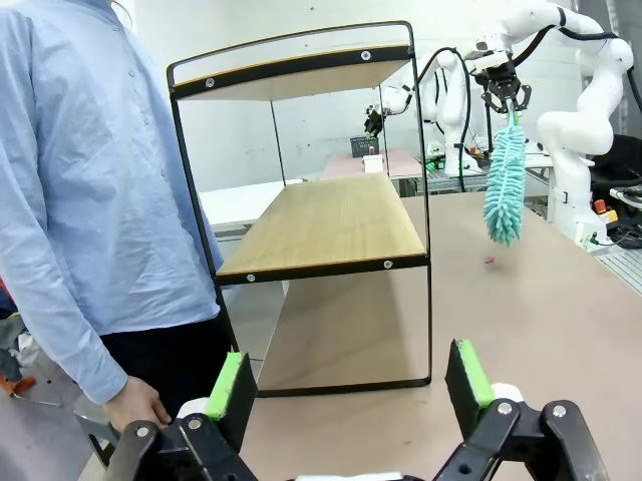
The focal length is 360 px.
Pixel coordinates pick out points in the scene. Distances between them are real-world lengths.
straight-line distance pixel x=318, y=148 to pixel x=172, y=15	1983mm
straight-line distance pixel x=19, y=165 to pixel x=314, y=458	452mm
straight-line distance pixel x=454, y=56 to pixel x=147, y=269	1908mm
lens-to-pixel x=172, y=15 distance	1964mm
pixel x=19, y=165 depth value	308mm
